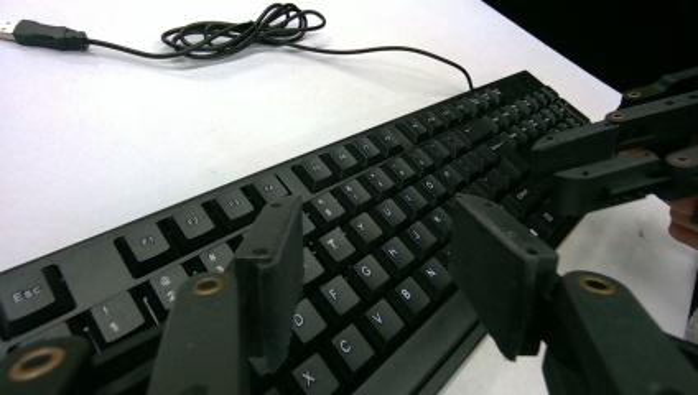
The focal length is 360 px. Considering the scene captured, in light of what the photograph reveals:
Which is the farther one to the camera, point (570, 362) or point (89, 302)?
point (89, 302)

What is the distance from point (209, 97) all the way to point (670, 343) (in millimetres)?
238

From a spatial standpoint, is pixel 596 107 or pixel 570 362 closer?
pixel 570 362

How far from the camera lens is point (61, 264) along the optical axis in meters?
0.127

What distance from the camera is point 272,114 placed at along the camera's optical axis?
23.6 cm

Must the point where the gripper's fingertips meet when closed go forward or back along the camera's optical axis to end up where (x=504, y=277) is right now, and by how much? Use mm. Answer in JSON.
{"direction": "back", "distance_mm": 37}

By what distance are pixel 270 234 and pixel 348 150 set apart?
12.9cm

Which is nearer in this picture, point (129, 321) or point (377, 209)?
point (129, 321)

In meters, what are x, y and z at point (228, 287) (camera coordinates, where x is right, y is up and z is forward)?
(-0.023, -0.017, 0.068)

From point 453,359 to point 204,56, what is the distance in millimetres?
239

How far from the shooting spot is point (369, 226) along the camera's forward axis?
0.175m

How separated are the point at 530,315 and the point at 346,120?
0.666 ft

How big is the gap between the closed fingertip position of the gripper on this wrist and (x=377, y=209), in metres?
0.070

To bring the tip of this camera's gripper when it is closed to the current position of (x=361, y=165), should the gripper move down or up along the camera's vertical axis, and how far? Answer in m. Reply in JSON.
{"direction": "up", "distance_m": 0.026}

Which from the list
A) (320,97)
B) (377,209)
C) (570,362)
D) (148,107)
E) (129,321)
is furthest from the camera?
(320,97)

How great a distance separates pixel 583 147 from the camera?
7.11 inches

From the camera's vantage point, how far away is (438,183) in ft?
0.688

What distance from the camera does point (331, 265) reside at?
158 millimetres

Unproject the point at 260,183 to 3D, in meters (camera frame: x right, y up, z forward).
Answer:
(-0.042, 0.007, 0.169)

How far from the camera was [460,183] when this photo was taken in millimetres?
217

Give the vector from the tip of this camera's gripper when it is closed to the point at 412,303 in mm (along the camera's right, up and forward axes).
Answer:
(18, -39, 44)

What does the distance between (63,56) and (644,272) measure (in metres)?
0.407

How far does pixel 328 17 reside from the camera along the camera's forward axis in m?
0.344

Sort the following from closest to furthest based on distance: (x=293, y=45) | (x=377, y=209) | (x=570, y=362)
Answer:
(x=570, y=362) < (x=377, y=209) < (x=293, y=45)

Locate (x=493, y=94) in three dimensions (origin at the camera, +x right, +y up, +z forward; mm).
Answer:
(120, 86, 297)

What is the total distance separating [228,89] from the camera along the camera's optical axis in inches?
9.38

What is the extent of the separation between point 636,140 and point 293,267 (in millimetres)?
188
